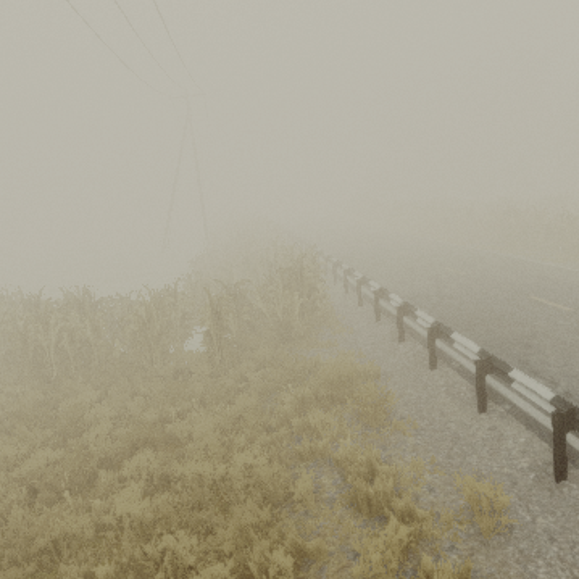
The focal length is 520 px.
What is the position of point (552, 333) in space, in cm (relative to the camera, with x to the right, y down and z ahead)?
(558, 89, 1089)

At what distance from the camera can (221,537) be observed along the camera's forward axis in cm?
554

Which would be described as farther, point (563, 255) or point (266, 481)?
point (563, 255)

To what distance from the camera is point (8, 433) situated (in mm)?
9730

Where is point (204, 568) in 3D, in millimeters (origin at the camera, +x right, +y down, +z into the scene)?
(-844, 2765, 5373)

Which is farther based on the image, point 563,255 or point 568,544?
point 563,255

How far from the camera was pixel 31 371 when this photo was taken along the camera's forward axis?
1210 cm

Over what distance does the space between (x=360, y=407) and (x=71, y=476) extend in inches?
169

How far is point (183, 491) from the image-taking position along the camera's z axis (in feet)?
21.9

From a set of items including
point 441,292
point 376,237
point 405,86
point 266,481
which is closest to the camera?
point 266,481

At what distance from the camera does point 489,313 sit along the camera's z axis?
1291cm

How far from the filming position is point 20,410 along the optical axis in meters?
9.54

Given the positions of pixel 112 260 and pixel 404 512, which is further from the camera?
pixel 112 260

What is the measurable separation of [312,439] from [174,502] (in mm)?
2372

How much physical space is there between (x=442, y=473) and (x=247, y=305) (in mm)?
8076

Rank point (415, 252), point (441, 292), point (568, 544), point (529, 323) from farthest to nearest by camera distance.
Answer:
point (415, 252)
point (441, 292)
point (529, 323)
point (568, 544)

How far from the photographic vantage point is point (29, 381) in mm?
11524

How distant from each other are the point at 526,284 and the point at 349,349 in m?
6.92

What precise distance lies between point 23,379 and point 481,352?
9.91 metres
